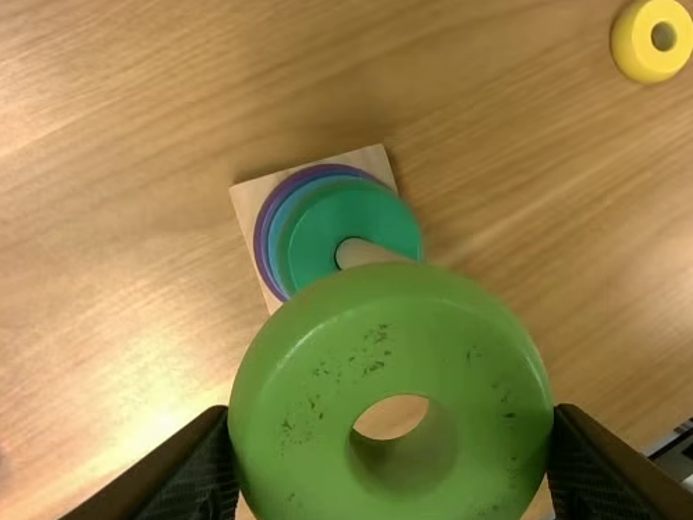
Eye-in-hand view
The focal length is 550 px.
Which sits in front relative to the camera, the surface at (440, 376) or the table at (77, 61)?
the surface at (440, 376)

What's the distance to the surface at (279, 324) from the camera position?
Its depth is about 8.4 centimetres.

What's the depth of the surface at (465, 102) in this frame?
Close to 30.9 centimetres.

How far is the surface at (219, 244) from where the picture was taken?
29.9 centimetres from the camera.

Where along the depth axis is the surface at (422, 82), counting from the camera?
30.4 centimetres or so.

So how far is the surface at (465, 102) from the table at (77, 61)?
Roughly 20.4 centimetres in a straight line.

